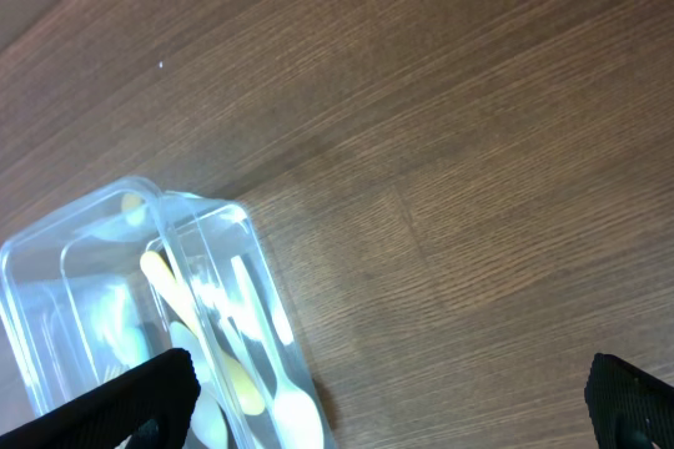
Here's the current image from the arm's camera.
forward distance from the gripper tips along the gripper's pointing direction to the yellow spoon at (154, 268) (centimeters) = 20.5
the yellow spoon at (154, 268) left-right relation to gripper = left
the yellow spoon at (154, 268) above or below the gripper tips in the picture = above
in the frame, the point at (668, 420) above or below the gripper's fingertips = below
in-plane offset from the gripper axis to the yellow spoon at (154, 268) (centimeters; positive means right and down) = -19.1, 9.6
